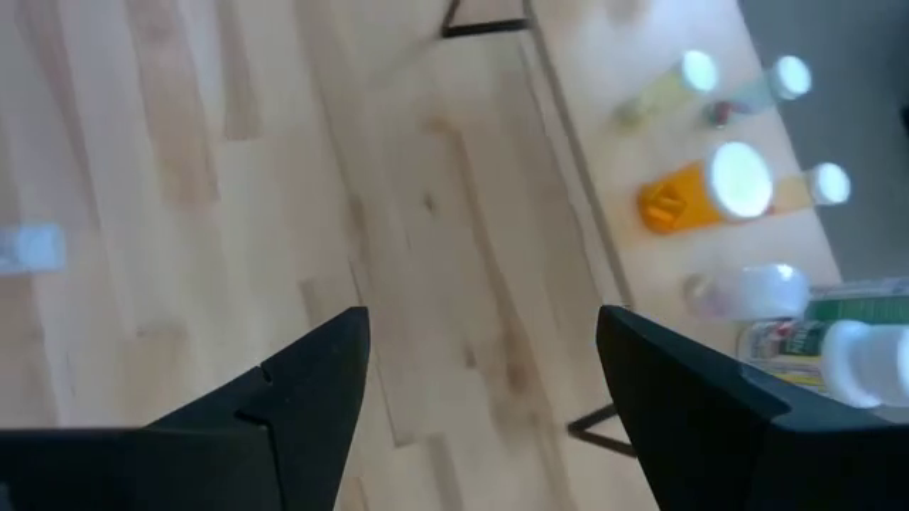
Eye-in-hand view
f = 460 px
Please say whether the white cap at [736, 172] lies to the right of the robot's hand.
yes
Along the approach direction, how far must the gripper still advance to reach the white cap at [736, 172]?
around 6.3 inches
